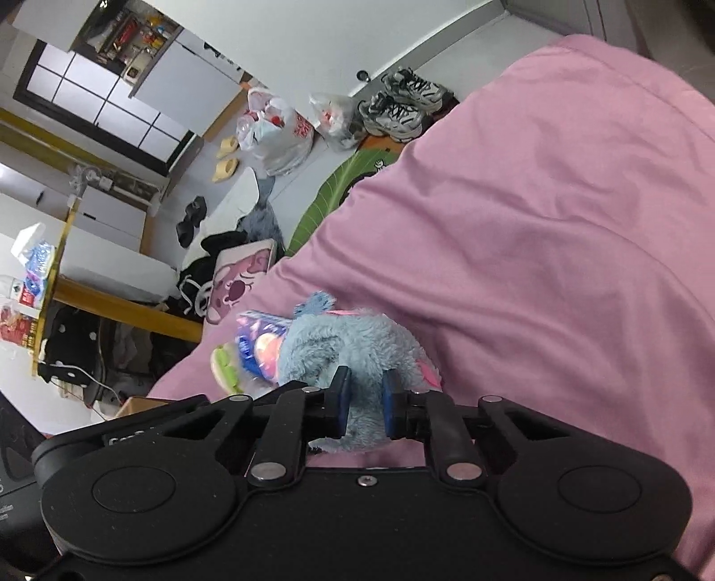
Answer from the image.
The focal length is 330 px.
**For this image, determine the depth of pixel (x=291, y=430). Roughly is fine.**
Roughly 0.07 m from the viewpoint.

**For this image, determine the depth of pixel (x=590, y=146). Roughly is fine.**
Roughly 0.16 m from the viewpoint.

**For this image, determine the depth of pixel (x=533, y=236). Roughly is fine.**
Roughly 0.17 m from the viewpoint.

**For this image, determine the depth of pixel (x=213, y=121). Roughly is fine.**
Roughly 1.88 m from the viewpoint.

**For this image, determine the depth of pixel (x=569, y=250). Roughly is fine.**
Roughly 0.15 m from the viewpoint.

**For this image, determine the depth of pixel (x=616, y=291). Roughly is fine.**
Roughly 0.13 m from the viewpoint.

